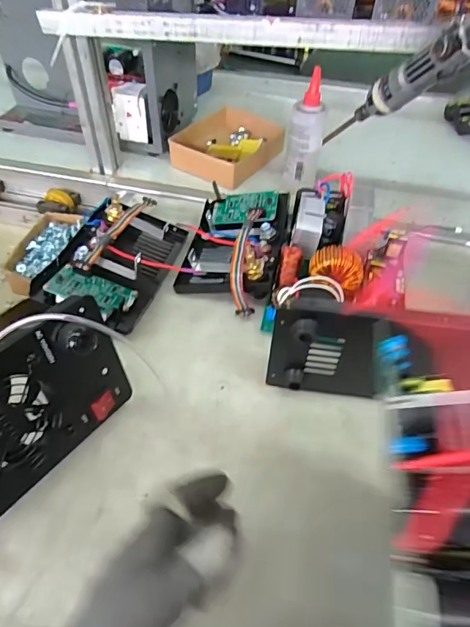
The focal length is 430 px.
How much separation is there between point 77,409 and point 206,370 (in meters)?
0.140

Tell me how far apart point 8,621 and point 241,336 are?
1.072ft

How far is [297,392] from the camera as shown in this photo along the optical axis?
450 mm

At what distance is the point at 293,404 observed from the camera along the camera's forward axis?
0.444 metres

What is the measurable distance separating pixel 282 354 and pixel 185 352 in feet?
0.401

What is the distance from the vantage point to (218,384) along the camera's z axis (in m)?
0.465

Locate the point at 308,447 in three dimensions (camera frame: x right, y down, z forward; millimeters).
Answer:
(69, 127, 410)

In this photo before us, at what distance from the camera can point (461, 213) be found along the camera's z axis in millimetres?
697

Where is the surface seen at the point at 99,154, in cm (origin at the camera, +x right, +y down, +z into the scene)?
(-21.7, -25.5, 69.7)

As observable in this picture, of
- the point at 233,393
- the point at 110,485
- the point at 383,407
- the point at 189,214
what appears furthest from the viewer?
the point at 189,214

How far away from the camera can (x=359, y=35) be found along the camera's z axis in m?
0.478

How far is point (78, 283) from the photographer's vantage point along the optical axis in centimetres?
50.9

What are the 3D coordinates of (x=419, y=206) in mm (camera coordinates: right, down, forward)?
(296, -170, 695)

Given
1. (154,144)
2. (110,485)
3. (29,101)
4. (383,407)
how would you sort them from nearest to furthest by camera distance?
(383,407) → (110,485) → (154,144) → (29,101)

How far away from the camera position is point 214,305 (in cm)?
54.2

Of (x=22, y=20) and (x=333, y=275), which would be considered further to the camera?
(x=22, y=20)

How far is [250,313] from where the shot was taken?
0.522m

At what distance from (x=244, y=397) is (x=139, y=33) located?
1.508ft

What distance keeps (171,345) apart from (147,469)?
143 mm

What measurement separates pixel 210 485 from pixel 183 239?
389mm

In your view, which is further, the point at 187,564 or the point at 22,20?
the point at 22,20

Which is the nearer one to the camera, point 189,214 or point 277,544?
point 277,544

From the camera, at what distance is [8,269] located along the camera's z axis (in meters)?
0.620
